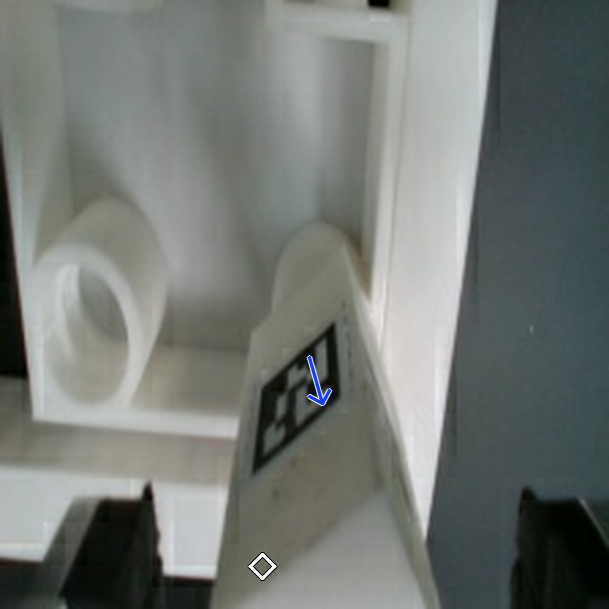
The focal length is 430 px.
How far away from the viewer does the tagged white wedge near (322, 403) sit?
Approximately 85 millimeters.
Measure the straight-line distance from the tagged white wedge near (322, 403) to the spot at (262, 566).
Approximately 23 millimeters.
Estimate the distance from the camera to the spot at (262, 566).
Approximately 70 millimeters.
